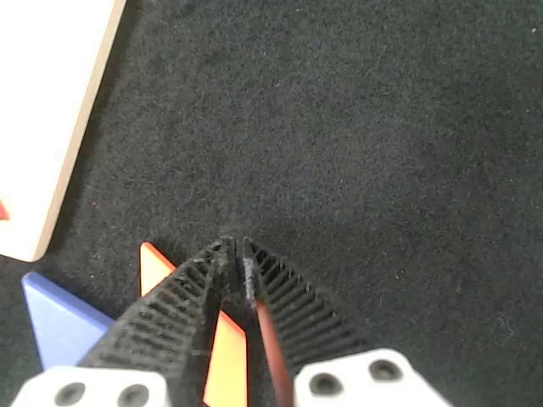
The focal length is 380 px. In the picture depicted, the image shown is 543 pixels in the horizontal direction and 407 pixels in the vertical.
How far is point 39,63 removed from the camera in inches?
5.12

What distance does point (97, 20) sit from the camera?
0.131 meters

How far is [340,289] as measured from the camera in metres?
0.144

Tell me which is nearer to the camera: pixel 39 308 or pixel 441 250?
pixel 39 308

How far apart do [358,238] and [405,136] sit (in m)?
0.042

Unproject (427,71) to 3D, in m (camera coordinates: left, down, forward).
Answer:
(-0.060, -0.047, 0.144)

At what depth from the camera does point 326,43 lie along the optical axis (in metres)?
0.140

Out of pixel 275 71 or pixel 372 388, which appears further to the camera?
pixel 275 71

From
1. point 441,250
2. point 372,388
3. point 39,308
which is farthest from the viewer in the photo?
point 441,250

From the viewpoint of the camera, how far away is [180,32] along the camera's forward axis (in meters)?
0.136

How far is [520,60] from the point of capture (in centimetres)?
14.6

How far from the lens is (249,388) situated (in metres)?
0.143

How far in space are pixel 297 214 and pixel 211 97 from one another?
2.07 inches

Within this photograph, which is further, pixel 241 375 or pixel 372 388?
pixel 241 375

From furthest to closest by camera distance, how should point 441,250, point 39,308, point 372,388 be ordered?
point 441,250 → point 39,308 → point 372,388

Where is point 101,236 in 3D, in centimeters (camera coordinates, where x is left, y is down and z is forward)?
(5.8, 1.4, 13.7)

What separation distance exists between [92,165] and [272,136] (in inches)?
2.54

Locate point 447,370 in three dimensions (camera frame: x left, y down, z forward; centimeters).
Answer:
(-7.0, 6.6, 14.9)

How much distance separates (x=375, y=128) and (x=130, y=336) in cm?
10.7

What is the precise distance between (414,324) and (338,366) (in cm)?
8.2

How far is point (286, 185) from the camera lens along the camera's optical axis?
141 mm

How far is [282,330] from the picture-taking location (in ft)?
0.296

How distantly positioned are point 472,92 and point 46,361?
0.177m
